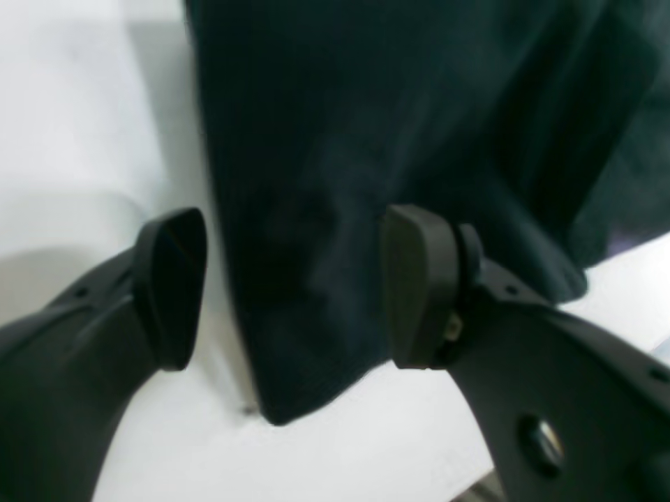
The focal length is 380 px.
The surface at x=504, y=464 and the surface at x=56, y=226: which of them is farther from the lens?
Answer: The surface at x=56, y=226 is further away.
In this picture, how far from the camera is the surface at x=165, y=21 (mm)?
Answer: That's 136 mm.
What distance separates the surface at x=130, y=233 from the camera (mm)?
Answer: I'd say 133 mm.
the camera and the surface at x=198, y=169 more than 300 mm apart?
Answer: No
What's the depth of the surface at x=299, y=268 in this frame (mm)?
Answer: 139 mm or so.
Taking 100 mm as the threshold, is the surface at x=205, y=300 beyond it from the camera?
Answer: Yes
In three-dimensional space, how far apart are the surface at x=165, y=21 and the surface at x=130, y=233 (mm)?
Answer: roughly 79 mm
